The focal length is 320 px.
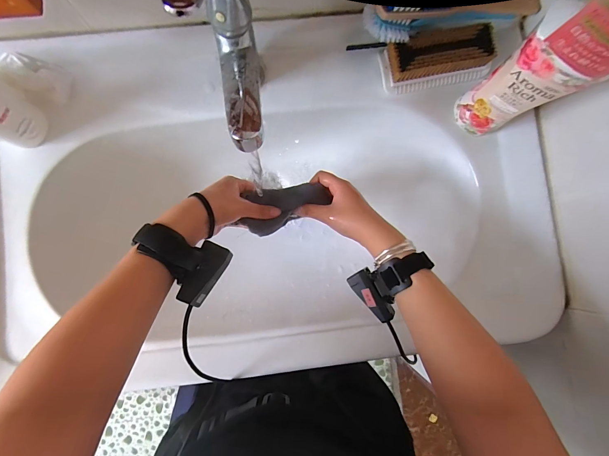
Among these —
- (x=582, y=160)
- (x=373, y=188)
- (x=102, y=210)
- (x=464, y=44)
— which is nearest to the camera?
(x=582, y=160)

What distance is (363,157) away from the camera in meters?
0.55

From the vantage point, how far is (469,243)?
47.0 centimetres

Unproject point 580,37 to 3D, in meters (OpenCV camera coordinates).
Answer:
(0.227, -0.156, 0.262)

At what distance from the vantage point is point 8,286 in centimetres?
41.8

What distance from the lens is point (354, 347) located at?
1.369 feet

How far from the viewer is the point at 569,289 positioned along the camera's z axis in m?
0.43

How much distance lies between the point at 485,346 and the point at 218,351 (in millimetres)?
314

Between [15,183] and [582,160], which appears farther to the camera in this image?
[15,183]

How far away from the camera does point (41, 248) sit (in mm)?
434

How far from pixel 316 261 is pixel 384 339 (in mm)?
175

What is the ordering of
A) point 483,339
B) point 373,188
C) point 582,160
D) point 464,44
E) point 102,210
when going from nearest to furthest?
point 483,339 < point 582,160 < point 464,44 < point 102,210 < point 373,188

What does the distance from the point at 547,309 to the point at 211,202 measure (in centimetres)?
46.6

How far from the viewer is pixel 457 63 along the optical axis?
1.414 feet

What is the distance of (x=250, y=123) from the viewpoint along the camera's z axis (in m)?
0.30

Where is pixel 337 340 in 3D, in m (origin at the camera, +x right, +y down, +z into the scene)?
(0.045, 0.152, 0.422)

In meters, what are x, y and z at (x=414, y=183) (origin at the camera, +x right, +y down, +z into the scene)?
(0.182, -0.074, 0.526)

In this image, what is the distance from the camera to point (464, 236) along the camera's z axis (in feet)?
1.55

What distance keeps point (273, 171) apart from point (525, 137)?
392 millimetres

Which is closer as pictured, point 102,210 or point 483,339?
point 483,339

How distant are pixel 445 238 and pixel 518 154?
6.03 inches

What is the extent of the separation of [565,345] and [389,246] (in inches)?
12.13

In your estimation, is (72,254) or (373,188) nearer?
(72,254)
